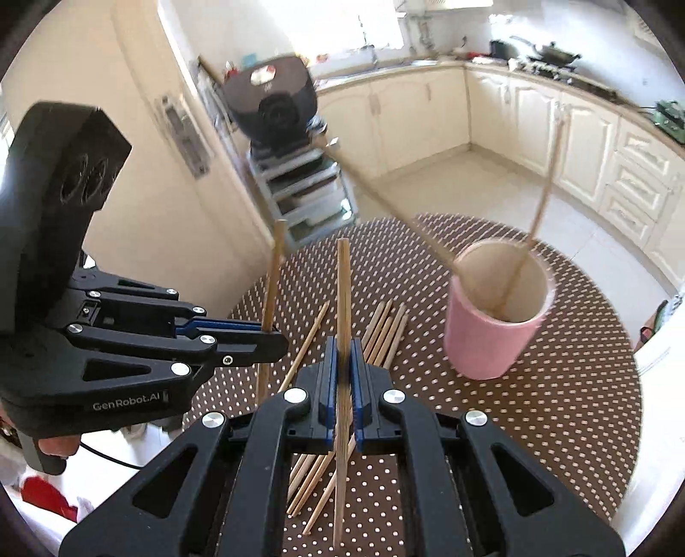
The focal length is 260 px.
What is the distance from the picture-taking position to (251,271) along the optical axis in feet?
1.473

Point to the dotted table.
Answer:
[557, 407]

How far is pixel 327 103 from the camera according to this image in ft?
4.036

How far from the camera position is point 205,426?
5.8 cm

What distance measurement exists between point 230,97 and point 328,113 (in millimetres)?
841

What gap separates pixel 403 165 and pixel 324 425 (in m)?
1.896

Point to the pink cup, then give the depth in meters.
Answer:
[492, 343], 0.157 meters

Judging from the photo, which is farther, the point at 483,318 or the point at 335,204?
the point at 335,204

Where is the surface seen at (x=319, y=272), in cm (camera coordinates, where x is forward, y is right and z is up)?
(35.5, -3.0, 0.9)

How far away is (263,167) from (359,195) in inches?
38.48

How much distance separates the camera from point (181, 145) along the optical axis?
0.275 meters

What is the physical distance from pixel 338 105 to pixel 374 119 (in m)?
0.255

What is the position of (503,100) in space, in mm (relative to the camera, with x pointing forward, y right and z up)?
(1228, 1087, 1202)

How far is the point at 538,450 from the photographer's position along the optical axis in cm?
14.8

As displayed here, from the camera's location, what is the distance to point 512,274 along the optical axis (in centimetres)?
17.8

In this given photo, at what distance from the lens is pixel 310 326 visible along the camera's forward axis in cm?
30.2

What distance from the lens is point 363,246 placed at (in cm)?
36.8

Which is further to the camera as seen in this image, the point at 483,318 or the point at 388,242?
the point at 388,242

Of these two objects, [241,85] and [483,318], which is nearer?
[483,318]
